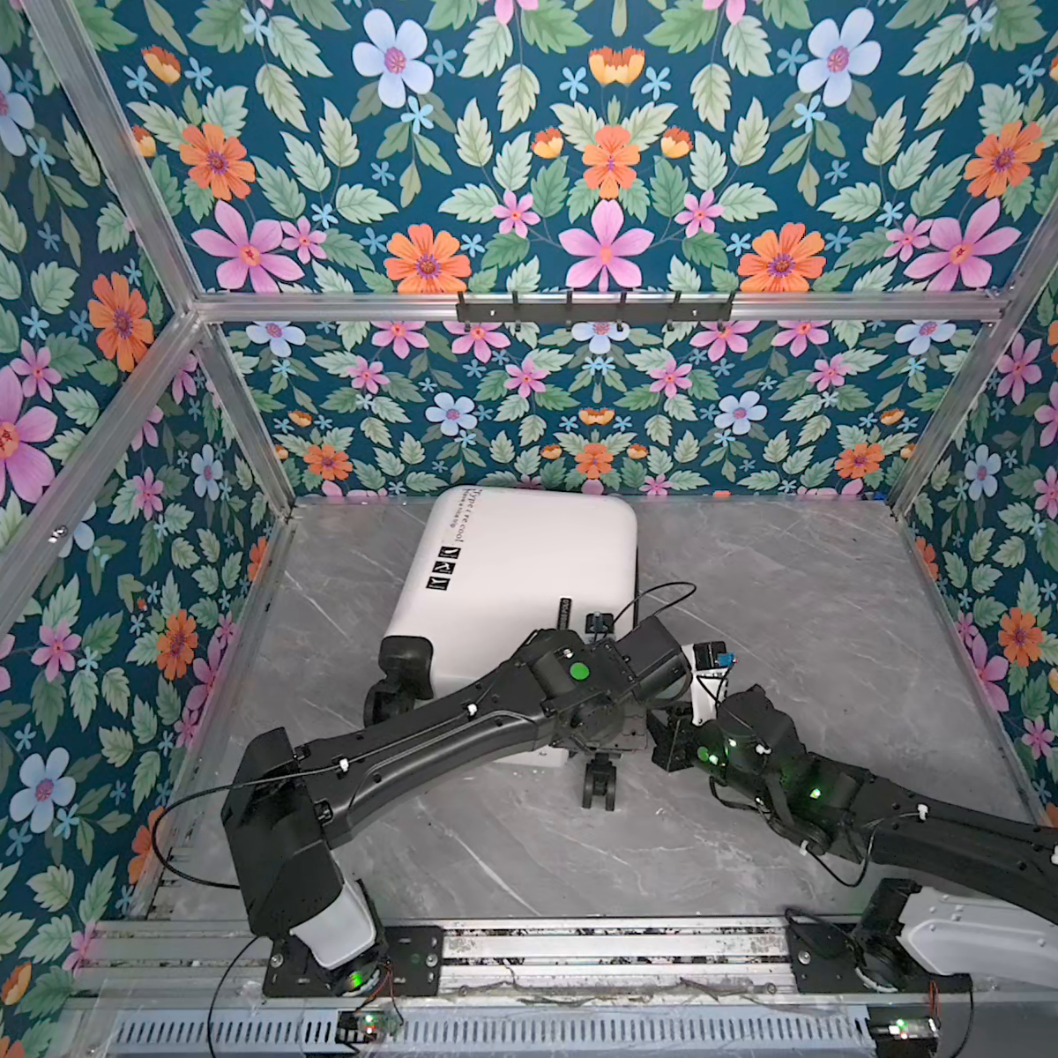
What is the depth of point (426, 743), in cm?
45.8
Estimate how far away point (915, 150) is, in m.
0.799
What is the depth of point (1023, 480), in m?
0.946
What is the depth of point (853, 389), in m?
1.077
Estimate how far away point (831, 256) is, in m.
0.903
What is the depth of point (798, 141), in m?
0.791
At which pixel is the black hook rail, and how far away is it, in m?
(516, 314), 0.935 m
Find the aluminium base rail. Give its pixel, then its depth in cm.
(663, 963), 75.9 cm
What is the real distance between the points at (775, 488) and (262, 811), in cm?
104.8
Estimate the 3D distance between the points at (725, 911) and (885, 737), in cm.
34.8
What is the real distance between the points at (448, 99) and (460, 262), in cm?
19.6
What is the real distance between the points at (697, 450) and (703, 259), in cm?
35.3
